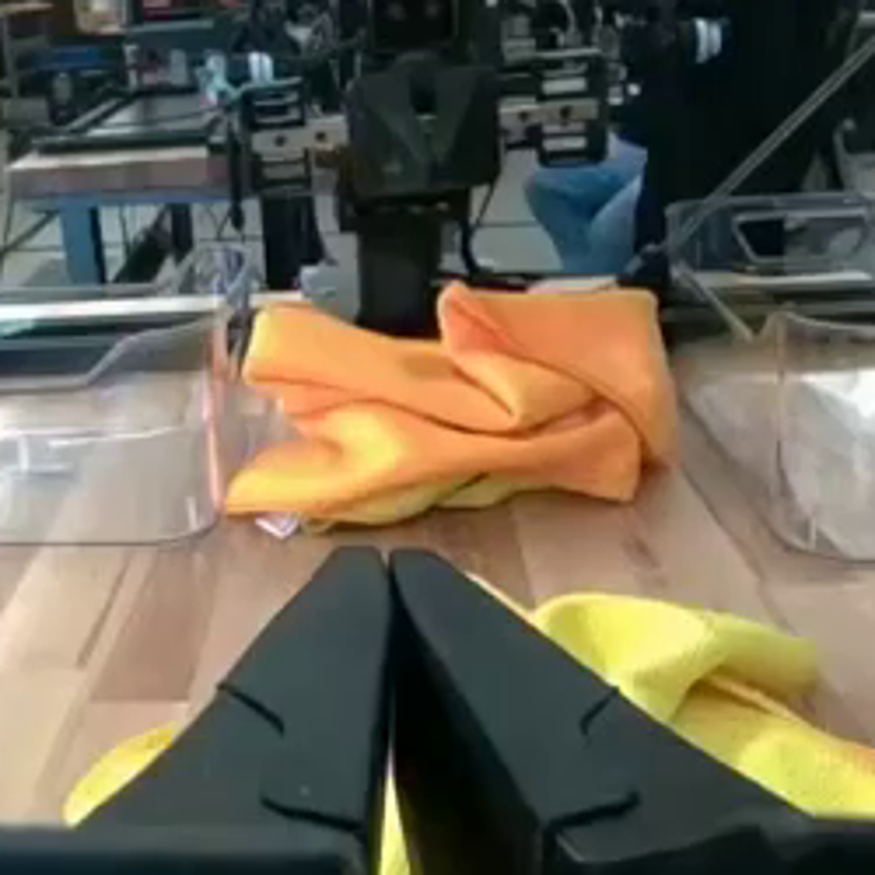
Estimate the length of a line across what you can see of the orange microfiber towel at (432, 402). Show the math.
Physical span ≈ 17.8 cm
Edge pixels: (293, 416), (670, 379)
Span in the image = sqrt((670 - 293)^2 + (416 - 379)^2) = 379 px
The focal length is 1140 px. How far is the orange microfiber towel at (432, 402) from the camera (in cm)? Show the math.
Distance from the camera = focal length * physical span / span in the image = 1140 * 17.8 / 379 = 53.5 cm
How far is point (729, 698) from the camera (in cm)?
32.1
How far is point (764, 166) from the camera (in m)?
0.69
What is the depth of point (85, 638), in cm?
46.0
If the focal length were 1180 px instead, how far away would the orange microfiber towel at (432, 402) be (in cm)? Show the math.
Distance from the camera = focal length * physical span / span in the image = 1180 * 17.8 / 379 = 55.4 cm
